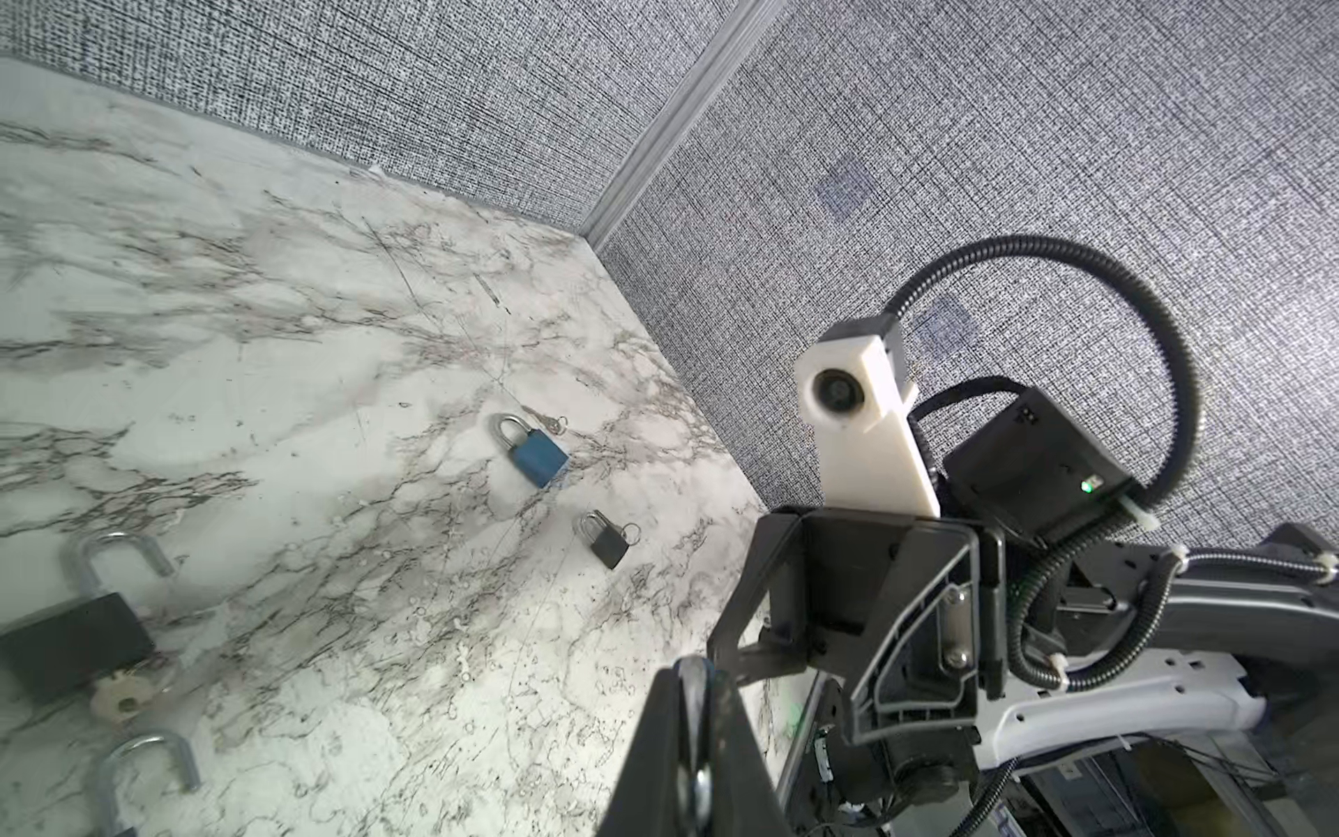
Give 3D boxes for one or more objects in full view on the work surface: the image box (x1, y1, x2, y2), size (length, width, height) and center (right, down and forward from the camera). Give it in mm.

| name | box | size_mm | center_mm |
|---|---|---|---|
| blue padlock | [498, 414, 568, 488] | [68, 35, 16] | [-129, 27, 424] |

